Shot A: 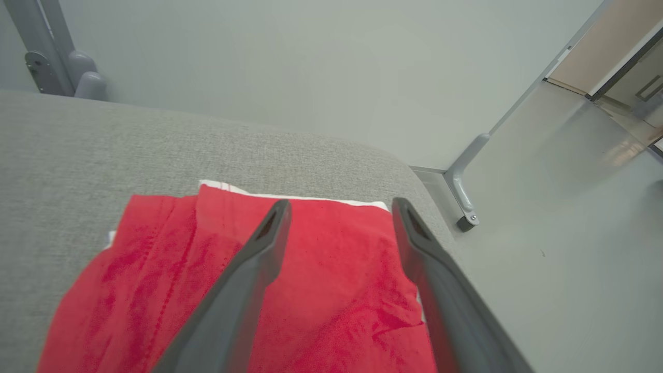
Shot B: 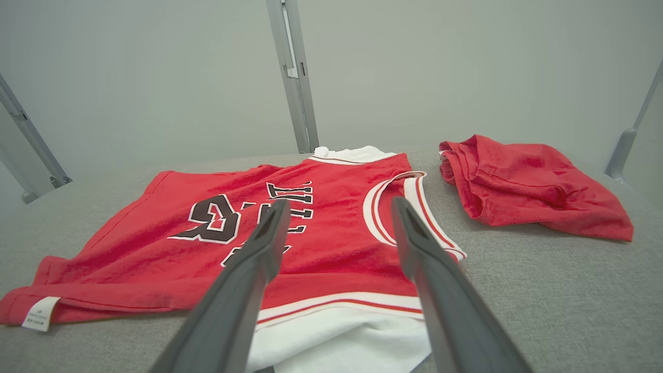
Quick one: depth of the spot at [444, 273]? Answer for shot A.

Approx. 0.071 meters.

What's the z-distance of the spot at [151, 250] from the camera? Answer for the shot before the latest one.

Approx. 0.107 meters.

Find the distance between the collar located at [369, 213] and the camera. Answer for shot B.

Approx. 0.292 meters.

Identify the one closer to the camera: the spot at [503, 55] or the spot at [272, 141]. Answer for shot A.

The spot at [272, 141].

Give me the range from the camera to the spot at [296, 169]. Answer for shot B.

Approx. 0.391 meters.

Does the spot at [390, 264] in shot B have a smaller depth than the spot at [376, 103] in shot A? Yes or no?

Yes.

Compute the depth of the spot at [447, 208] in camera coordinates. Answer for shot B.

Approx. 0.294 meters.

